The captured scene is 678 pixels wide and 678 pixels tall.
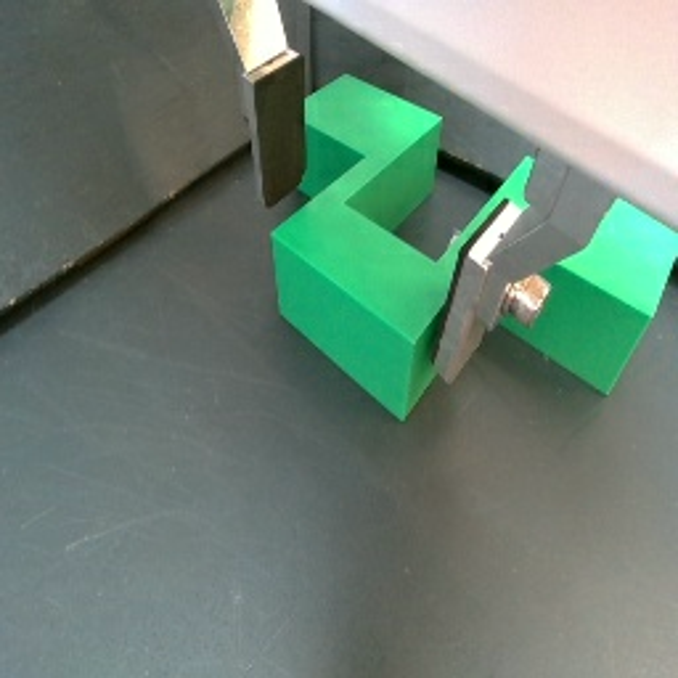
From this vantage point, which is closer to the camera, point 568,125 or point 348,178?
point 568,125

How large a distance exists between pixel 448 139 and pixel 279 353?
0.435ft

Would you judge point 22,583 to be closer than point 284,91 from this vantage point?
Yes

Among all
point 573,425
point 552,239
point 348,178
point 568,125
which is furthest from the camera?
point 348,178

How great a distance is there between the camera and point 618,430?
0.457 feet

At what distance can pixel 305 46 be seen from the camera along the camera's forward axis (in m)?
0.258

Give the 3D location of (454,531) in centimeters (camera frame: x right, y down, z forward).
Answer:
(3.6, 4.2, 12.2)

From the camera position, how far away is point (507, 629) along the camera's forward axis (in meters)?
0.108

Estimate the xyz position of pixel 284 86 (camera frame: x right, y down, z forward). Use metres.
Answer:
(-0.017, -0.071, 0.154)

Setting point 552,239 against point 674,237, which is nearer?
point 552,239

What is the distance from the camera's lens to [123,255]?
19.0cm

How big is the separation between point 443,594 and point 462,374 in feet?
0.200

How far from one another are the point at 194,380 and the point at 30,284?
7.9 centimetres

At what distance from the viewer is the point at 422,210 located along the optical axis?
207mm

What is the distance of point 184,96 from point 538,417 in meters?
0.196

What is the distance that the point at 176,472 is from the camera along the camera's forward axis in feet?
0.435

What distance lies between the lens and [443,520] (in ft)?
0.406

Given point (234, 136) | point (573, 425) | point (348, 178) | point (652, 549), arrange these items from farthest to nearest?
point (234, 136), point (348, 178), point (573, 425), point (652, 549)

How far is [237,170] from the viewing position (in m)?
0.227

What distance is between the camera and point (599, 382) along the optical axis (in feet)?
0.478

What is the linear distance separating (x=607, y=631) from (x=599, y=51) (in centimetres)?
10.6

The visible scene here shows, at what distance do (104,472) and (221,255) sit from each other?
0.087m

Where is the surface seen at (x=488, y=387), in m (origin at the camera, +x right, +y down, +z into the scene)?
(0.057, 0.012, 0.149)
